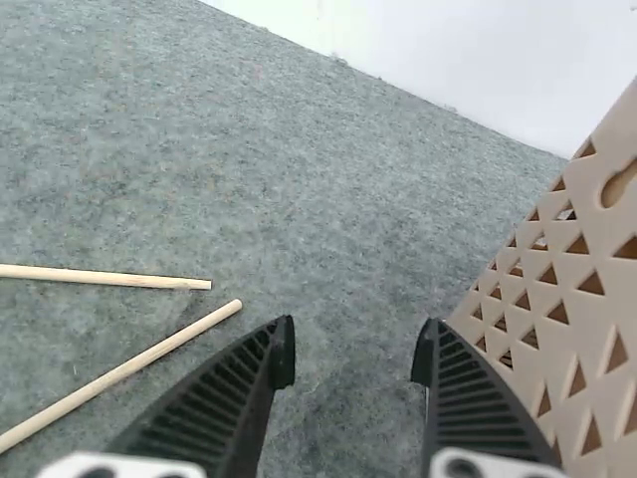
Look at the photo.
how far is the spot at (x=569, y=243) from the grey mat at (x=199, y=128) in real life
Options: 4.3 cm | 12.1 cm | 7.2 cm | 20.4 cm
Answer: 20.4 cm
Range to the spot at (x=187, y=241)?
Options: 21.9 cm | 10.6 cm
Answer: 21.9 cm
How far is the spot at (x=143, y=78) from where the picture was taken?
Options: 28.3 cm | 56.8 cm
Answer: 28.3 cm
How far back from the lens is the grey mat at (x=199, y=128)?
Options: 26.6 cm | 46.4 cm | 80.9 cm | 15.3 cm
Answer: 26.6 cm
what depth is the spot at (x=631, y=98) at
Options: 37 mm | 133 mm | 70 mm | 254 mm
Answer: 133 mm
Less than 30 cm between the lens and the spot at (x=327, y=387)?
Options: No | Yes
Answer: Yes
